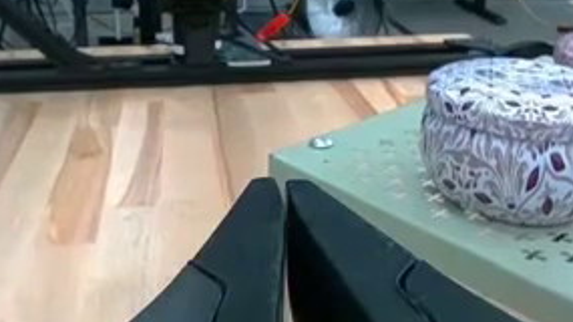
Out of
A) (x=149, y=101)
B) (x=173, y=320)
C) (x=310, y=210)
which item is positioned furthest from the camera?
(x=149, y=101)

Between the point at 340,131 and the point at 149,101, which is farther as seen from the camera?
the point at 149,101

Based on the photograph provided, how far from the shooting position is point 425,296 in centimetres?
7.0

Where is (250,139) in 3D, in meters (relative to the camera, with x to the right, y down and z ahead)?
(-0.035, -0.021, 0.615)

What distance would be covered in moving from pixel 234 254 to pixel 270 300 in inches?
0.46

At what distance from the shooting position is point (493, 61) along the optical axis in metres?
0.237

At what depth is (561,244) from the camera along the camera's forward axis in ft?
0.669

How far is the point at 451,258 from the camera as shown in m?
0.206

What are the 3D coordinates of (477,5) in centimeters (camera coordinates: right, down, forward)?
(134.9, -111.3, 469.7)

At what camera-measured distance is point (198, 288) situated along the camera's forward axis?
0.070 meters

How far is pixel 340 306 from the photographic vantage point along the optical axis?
77mm

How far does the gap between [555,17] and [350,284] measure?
15.691 feet

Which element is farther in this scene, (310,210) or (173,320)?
(310,210)

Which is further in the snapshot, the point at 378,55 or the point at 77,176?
the point at 378,55

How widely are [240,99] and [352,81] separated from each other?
0.145 m

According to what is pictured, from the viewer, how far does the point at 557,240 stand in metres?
0.208

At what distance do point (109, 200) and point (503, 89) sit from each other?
1.185 ft

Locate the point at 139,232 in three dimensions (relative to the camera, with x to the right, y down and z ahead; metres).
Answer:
(-0.104, 0.050, 0.461)

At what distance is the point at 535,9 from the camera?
181.48 inches

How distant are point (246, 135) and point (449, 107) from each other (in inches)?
16.52

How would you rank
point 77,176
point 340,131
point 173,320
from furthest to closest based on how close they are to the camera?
point 77,176, point 340,131, point 173,320

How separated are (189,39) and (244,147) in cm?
20.9

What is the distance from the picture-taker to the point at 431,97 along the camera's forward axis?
21.9cm
